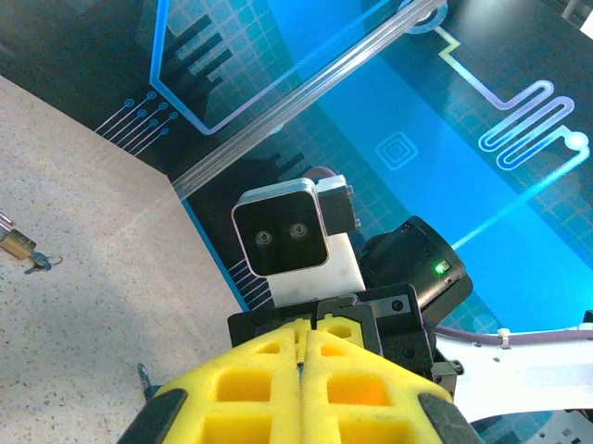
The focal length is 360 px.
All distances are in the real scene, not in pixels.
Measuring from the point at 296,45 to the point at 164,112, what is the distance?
1.036 ft

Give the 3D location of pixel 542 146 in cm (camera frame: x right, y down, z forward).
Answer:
(50.7, -15.4, 73.5)

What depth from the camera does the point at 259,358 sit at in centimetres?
7.6

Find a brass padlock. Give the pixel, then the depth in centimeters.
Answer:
(14, 243), 32.6 centimeters

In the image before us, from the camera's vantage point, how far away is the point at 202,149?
2.899 feet

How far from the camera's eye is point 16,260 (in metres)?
0.327

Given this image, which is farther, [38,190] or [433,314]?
[38,190]

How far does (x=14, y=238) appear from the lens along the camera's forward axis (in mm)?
329

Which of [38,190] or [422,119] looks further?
[422,119]

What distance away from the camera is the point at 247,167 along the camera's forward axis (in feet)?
2.970

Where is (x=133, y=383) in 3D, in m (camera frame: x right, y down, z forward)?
(-0.162, 0.162, 0.357)

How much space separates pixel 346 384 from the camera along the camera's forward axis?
72 mm

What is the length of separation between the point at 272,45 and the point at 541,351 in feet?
2.293

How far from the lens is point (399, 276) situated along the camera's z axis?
247 mm

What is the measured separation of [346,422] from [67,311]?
1.203 feet

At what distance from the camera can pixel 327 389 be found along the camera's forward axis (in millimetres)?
67

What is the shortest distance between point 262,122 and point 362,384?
2.864 feet
